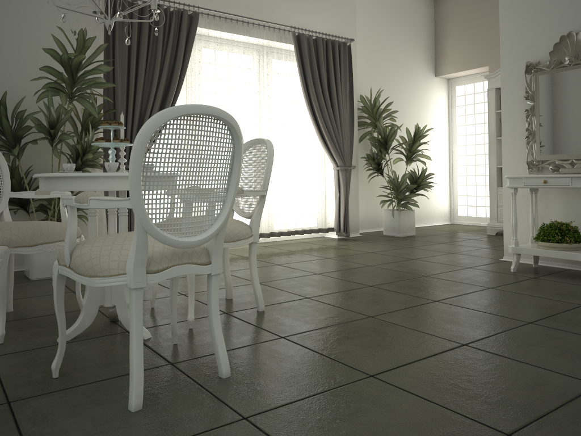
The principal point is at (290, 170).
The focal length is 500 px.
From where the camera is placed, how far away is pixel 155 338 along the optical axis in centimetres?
252

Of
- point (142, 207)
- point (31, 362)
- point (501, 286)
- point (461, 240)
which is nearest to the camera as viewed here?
point (142, 207)

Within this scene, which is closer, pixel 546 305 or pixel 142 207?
pixel 142 207

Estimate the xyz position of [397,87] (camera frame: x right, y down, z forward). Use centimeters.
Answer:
(169, -131, 793)

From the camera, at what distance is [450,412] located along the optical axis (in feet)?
5.52

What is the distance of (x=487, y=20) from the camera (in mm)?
7697

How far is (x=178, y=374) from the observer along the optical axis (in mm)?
2039

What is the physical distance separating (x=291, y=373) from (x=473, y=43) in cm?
711

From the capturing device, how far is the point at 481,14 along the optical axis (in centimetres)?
778

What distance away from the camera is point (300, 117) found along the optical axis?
249 inches

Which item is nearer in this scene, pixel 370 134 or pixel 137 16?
pixel 137 16

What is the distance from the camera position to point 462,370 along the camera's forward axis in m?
2.04

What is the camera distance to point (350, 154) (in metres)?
6.66

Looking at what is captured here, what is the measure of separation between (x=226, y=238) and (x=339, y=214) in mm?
3755

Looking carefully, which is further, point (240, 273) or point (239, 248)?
point (239, 248)

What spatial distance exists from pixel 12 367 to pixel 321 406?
4.46 ft

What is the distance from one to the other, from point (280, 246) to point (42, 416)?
169 inches

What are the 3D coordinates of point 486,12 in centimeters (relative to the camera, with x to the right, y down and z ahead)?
(302, -244, 771)

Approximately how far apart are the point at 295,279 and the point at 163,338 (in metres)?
1.61

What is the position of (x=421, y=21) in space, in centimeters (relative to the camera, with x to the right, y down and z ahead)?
(217, -248, 831)

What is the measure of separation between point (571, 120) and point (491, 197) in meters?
2.84

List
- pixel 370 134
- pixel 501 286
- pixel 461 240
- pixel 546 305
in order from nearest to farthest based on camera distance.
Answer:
pixel 546 305 < pixel 501 286 < pixel 461 240 < pixel 370 134

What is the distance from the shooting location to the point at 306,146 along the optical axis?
6423 mm
